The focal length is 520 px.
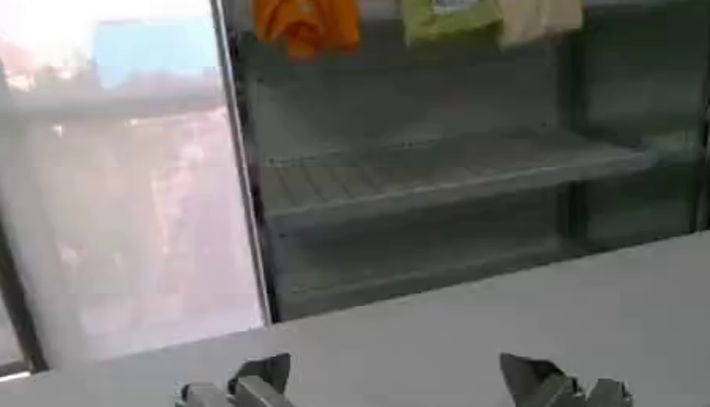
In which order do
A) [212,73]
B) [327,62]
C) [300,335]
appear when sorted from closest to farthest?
1. [300,335]
2. [327,62]
3. [212,73]

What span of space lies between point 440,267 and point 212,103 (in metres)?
0.800

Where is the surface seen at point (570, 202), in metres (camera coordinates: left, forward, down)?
(-0.647, 1.551, -0.001)

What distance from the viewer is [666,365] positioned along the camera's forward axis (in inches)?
14.15

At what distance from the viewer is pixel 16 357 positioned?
158.8 cm

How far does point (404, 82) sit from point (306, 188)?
0.445 metres

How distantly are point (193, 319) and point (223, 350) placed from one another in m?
1.286

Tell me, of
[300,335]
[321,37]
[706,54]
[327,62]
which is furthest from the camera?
[327,62]

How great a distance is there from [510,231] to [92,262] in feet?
4.076

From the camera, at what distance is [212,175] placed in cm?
152.9

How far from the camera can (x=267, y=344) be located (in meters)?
0.434

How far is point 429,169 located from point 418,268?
0.401m

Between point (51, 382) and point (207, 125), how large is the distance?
1154 millimetres

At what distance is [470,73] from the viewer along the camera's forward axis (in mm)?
1421

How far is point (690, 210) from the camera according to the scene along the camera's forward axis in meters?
1.143

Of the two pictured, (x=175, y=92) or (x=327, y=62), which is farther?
(x=175, y=92)

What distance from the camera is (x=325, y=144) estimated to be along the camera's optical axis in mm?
1381

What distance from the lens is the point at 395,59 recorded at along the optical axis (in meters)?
1.362

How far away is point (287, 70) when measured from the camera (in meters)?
1.308

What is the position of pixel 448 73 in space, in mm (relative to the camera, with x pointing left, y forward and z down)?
(-250, 1406, -345)

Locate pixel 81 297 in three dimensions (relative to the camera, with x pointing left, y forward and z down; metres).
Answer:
(0.822, 1.556, 0.283)

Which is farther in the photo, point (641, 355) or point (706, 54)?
point (706, 54)
